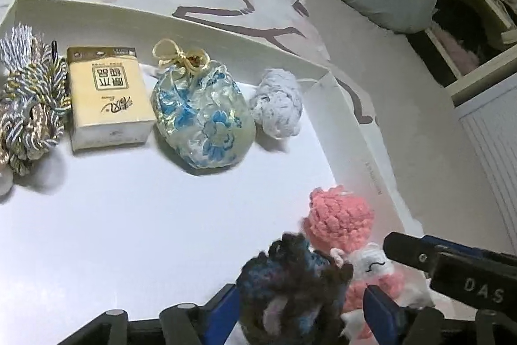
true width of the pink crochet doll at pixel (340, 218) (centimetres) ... 6
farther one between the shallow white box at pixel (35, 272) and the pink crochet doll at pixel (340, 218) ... pink crochet doll
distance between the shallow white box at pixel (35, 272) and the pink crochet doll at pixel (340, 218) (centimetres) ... 21
